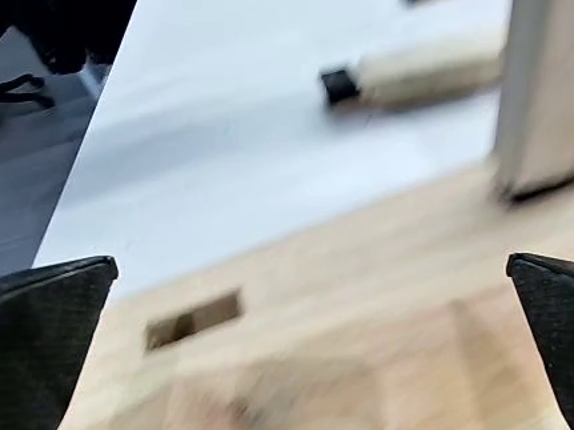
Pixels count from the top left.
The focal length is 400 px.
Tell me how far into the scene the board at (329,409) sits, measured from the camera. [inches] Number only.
4.5

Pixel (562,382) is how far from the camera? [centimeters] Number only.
7.5

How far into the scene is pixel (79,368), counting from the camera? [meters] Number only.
0.083

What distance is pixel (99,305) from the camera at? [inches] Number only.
3.6

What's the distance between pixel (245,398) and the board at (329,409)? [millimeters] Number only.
26

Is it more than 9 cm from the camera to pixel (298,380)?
yep

